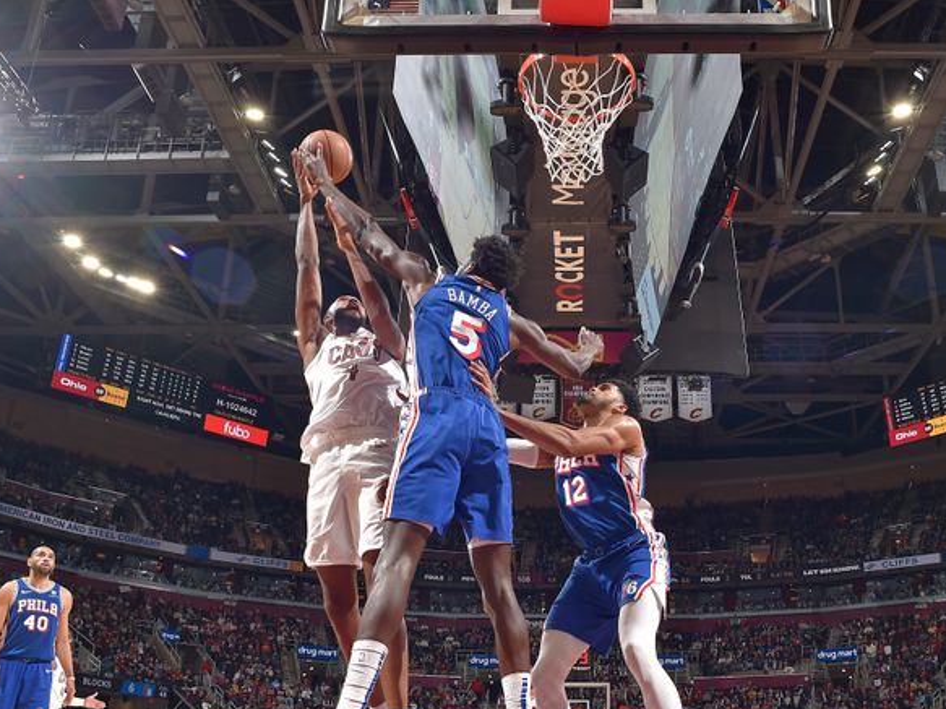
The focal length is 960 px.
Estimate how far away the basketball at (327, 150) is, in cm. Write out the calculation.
Edges: (311, 132), (350, 175)
Real size ≈ 30.5 cm
Size in the image = √((350 - 311)² + (175 - 132)²) = 58 px
Distance from the camera = focal length × real size / size in the image = 960 × 30.5 / 58 = 504.8 cm
